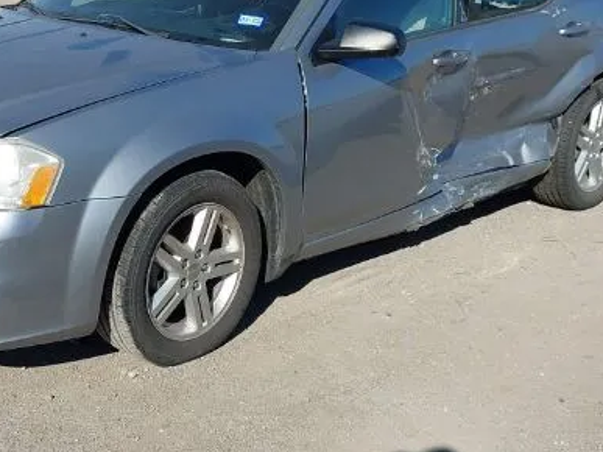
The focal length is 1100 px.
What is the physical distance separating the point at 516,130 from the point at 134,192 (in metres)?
2.56

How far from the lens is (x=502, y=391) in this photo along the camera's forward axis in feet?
13.6

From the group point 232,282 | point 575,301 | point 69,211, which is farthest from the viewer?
point 575,301

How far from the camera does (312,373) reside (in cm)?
416

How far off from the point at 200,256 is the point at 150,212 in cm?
35

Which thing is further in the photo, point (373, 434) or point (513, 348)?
point (513, 348)

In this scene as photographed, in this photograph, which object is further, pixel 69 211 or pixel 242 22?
pixel 242 22

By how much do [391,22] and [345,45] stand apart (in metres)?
0.58

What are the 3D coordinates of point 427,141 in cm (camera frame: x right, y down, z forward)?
(55, -37, 489)

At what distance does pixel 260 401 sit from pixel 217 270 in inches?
20.4

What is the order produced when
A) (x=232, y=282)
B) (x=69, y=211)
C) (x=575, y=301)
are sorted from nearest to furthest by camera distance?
(x=69, y=211) → (x=232, y=282) → (x=575, y=301)

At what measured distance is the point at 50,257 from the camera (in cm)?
349

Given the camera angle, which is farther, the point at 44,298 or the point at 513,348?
the point at 513,348

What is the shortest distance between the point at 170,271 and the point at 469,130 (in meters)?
1.89

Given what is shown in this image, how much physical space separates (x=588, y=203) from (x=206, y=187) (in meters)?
3.09

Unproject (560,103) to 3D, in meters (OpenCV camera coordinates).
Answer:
(1.32, -0.63, 5.84)

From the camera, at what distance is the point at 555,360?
14.6 feet

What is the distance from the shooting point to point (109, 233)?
11.8 feet

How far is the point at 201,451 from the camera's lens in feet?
11.7

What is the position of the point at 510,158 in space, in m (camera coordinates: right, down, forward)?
(1.03, -0.34, 5.59)

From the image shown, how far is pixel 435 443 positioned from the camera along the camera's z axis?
3737 mm

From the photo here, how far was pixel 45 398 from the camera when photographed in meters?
3.80

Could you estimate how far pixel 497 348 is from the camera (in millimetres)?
4517
